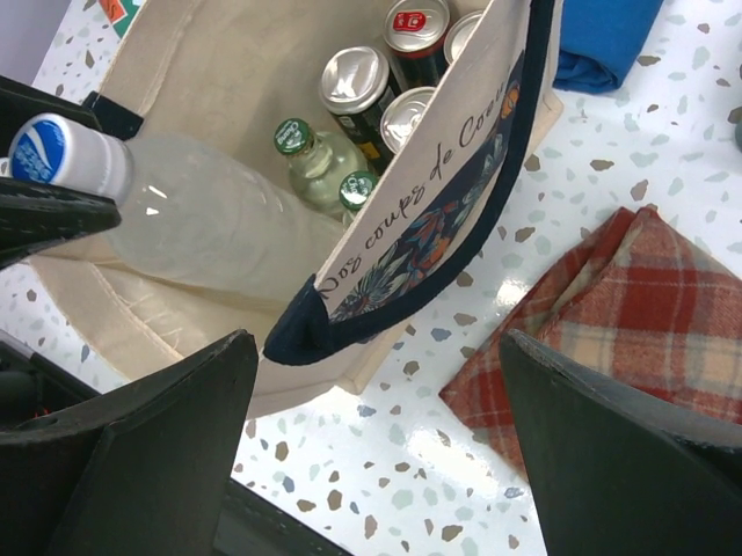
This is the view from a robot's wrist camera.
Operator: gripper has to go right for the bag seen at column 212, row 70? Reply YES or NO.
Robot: NO
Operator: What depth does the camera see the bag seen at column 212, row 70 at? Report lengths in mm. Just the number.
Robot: 298
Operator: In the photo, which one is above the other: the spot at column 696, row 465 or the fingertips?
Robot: the fingertips
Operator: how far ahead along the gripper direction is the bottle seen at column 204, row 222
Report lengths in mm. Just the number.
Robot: 58
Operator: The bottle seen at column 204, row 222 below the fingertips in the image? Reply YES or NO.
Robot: NO
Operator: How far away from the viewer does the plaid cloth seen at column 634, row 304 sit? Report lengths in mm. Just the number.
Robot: 345
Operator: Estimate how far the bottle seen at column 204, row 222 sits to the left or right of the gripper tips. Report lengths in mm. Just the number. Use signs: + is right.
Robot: -71
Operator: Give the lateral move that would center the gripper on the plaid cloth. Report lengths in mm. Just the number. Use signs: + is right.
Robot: +195
